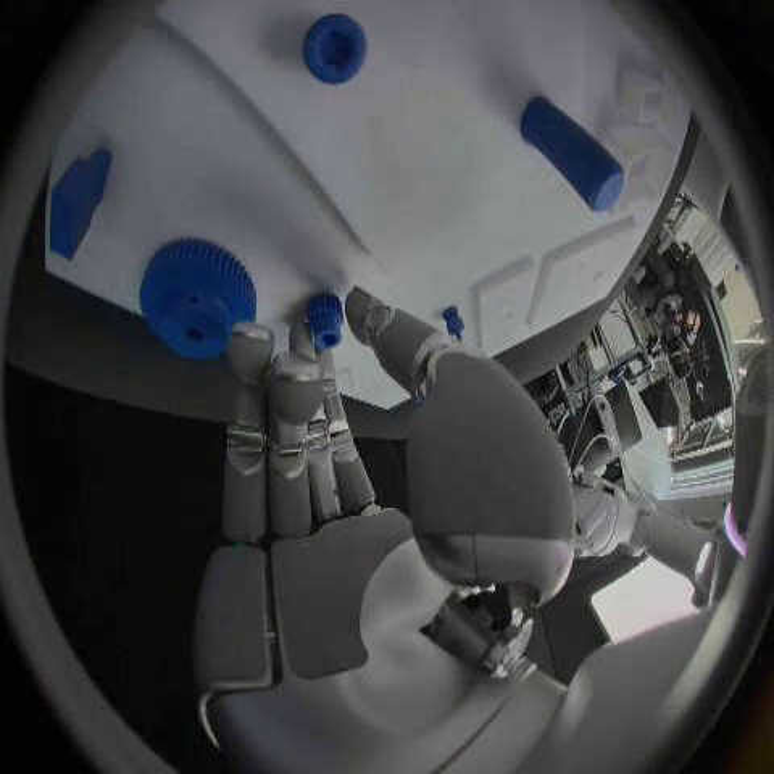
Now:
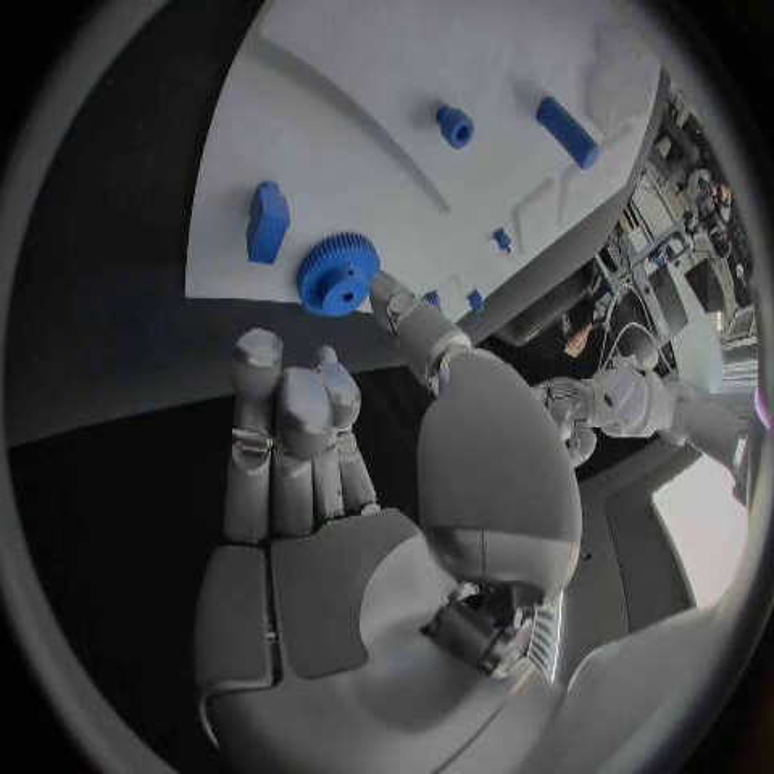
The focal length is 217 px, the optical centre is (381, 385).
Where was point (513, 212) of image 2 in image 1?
[473, 289]
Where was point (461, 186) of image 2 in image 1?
[393, 219]
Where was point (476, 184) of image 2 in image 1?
[417, 224]
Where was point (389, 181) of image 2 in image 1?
[270, 179]
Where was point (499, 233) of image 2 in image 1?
[449, 312]
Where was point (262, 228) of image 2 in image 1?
moved
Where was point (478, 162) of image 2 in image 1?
[421, 185]
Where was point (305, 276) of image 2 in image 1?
[150, 290]
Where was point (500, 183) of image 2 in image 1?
[457, 236]
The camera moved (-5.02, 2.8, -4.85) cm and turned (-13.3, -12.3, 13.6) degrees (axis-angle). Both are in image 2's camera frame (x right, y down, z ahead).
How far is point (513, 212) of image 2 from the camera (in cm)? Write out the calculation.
In image 1: (473, 289)
Lens distortion: too large to triangulate
Depth by eye ≈ 16.1 cm
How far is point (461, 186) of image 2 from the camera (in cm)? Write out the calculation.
In image 1: (393, 219)
Lens distortion: too large to triangulate
Depth by eye ≈ 12.2 cm
